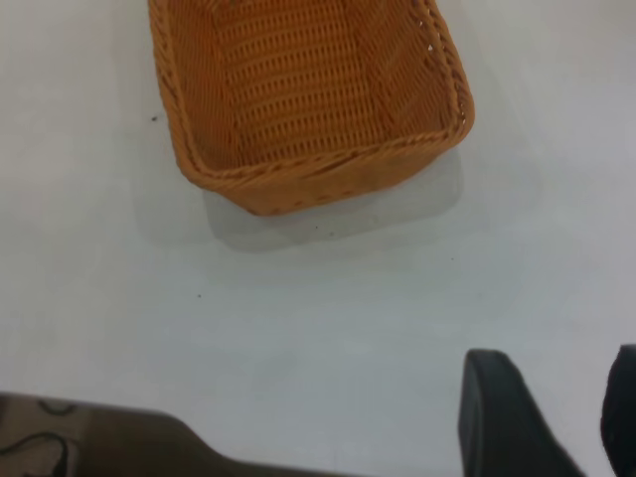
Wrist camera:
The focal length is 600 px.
the point at column 227, row 83 z-depth (mm) = 519
closest to lens, the basket at pixel column 328, row 173 or the point at column 137, row 292 = basket at pixel column 328, row 173
distance from camera to the point at column 80, row 293 (mm) = 461
the point at column 136, row 291 z-depth (mm) = 459
the point at column 384, row 36 distance to camera (mm) = 500
distance from the point at column 227, row 83 to the basket at pixel column 328, row 173 (mm) = 187
est. distance the point at column 384, row 36 to the point at column 137, row 292 (mm) = 285
